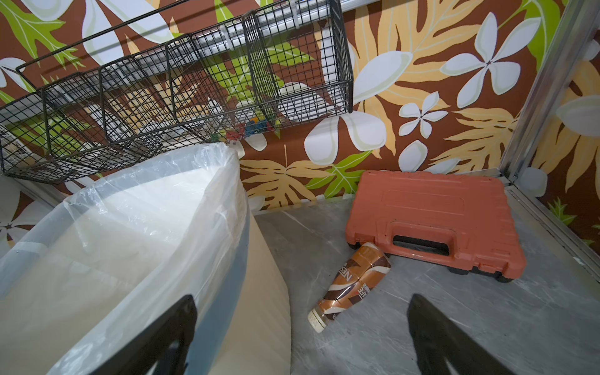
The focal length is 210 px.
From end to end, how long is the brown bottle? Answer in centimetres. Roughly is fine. 16 cm.
